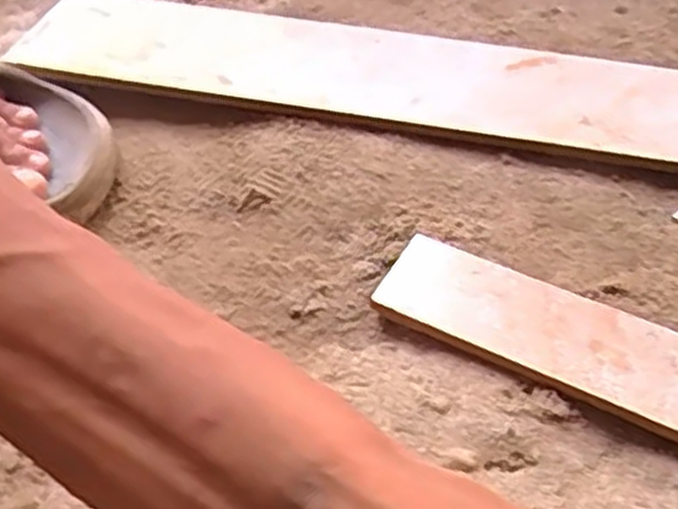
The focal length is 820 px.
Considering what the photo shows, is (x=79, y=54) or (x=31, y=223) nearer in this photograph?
(x=31, y=223)

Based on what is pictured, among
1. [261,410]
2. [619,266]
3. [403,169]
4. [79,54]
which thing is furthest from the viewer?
[79,54]

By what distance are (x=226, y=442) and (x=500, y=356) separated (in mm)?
169

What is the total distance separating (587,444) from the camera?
320 mm

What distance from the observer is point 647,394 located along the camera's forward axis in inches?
12.57

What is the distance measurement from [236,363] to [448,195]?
8.88 inches

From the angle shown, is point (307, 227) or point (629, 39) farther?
point (629, 39)

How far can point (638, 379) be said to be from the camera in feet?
1.064

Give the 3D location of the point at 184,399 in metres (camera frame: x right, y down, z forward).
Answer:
(-0.038, 0.036, 0.207)

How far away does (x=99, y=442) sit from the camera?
0.214m

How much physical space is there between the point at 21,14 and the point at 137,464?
0.441m

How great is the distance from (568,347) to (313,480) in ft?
0.590

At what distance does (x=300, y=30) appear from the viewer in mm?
510

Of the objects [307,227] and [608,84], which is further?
[608,84]

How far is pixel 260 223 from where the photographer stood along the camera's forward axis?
16.24 inches

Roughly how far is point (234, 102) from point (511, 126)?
0.154 meters

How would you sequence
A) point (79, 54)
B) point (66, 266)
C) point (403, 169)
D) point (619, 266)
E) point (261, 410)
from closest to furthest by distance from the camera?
1. point (261, 410)
2. point (66, 266)
3. point (619, 266)
4. point (403, 169)
5. point (79, 54)

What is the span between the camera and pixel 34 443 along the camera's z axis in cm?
23.4

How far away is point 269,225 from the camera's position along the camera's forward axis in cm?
41.1

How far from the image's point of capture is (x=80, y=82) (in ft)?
1.558

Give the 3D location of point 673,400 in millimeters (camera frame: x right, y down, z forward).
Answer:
(132, 58, 316)

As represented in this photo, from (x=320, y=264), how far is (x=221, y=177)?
0.266ft

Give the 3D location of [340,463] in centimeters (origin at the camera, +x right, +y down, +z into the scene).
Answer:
(0.0, 4.7, 18.9)
